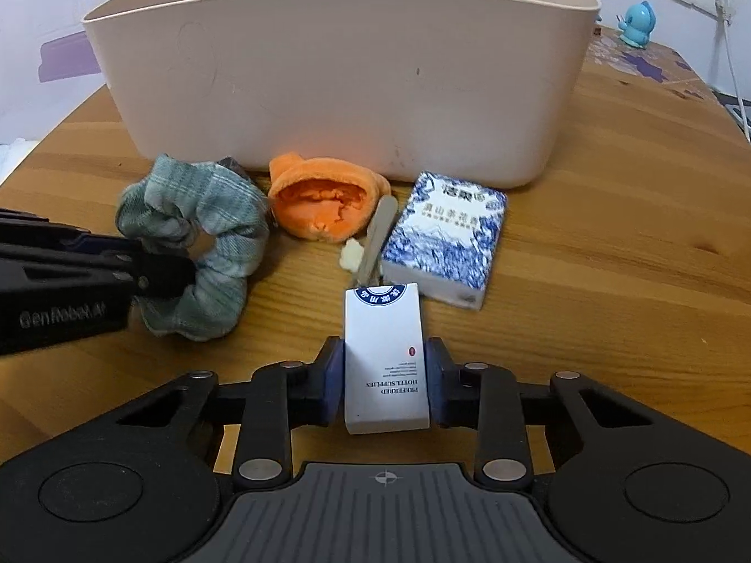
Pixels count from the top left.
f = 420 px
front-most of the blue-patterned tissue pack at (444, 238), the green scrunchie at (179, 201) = the green scrunchie
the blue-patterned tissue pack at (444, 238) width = 4.8 cm
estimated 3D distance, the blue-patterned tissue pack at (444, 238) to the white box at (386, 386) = 8.0 cm
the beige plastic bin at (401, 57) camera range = 16.8 cm
